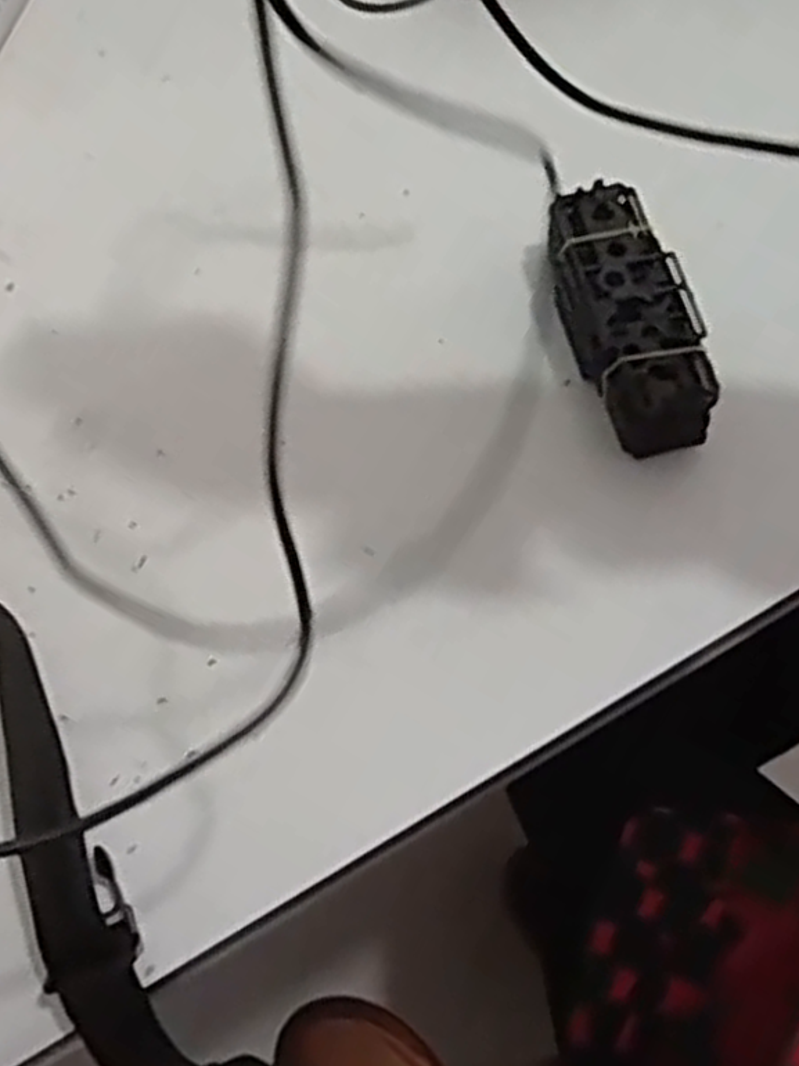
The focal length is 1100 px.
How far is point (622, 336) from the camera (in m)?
0.469
